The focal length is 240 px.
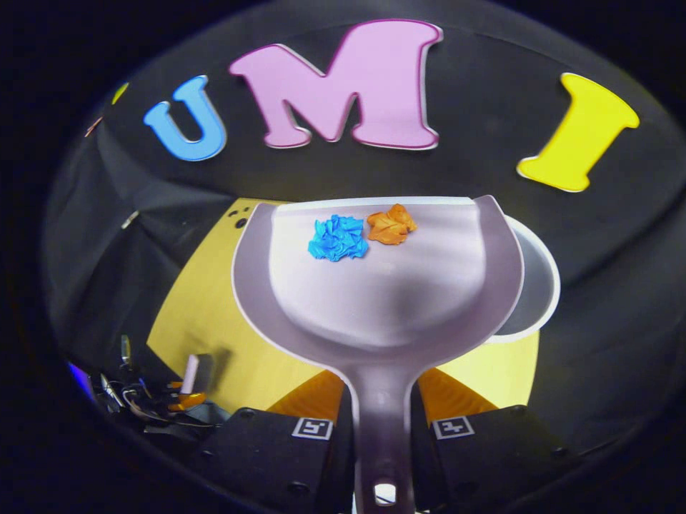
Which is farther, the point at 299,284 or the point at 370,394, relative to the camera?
the point at 299,284

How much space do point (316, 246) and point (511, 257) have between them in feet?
0.43

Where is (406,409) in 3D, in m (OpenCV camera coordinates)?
(0.023, 0.072, 0.072)

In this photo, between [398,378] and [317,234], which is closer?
[398,378]

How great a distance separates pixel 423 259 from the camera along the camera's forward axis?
14.9 cm

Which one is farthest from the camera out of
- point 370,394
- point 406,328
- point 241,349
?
point 241,349

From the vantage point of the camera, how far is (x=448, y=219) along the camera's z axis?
0.504 ft

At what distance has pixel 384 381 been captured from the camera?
9.4 cm

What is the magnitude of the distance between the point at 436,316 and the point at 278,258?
4.85 inches

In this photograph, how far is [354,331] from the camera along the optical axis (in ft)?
0.45

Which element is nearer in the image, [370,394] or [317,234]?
[370,394]

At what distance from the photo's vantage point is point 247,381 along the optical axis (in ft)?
1.05

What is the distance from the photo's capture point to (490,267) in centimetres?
12.8

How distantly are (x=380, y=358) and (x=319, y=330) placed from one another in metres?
0.04

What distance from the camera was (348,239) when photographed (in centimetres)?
16.4

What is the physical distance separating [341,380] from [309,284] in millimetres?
78

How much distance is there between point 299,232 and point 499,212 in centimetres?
15.0

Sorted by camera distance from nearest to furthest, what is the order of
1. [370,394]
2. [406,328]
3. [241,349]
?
[370,394]
[406,328]
[241,349]

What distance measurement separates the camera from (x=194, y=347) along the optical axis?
352mm

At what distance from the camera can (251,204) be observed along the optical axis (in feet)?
1.71

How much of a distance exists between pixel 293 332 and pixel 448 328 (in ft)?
0.32

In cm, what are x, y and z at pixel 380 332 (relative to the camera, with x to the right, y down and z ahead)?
(2.2, 5.3, 13.3)

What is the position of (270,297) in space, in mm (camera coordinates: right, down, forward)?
(-51, 31, 151)
